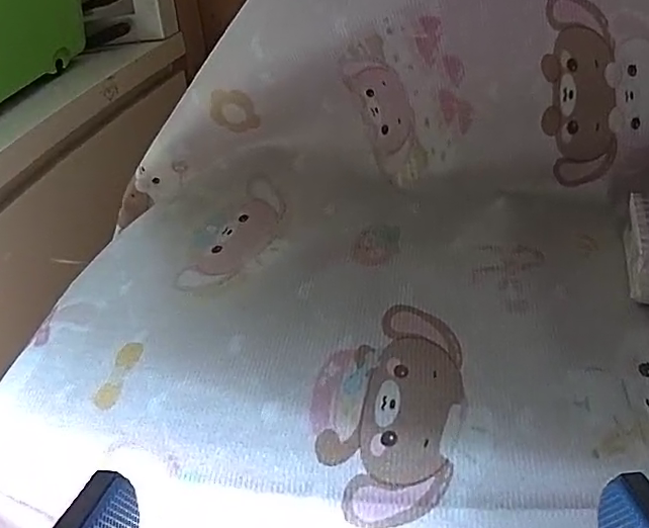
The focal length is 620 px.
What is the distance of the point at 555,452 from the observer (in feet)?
0.59

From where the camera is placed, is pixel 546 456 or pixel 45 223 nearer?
pixel 546 456

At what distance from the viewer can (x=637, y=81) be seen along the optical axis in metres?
0.25

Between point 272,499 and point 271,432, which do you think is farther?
point 271,432

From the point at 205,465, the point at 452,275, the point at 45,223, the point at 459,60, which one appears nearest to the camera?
the point at 205,465

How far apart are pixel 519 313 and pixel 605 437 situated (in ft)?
0.22

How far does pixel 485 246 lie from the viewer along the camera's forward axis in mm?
272

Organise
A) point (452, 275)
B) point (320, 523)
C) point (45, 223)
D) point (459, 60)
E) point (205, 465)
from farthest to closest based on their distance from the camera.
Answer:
point (45, 223)
point (459, 60)
point (452, 275)
point (205, 465)
point (320, 523)

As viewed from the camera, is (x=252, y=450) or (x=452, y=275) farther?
(x=452, y=275)

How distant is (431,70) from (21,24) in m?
0.36

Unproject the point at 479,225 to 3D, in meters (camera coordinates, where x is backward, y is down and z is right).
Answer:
(-0.287, -0.019, 0.073)

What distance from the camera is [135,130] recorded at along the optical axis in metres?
0.55

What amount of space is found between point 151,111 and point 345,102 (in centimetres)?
31.8

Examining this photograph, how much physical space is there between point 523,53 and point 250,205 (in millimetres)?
159

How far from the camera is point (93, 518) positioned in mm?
94

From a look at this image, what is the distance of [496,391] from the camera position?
0.673 feet

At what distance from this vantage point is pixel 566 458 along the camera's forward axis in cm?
17.8

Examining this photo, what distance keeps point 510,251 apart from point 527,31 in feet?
0.34

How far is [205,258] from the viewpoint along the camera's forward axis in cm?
29.1

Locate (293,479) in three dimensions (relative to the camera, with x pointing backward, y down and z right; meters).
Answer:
(-0.185, 0.067, -0.010)

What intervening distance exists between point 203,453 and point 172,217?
0.526ft

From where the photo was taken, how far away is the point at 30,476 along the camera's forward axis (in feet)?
0.63

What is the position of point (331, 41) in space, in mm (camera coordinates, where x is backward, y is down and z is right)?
(-280, -105, 2)
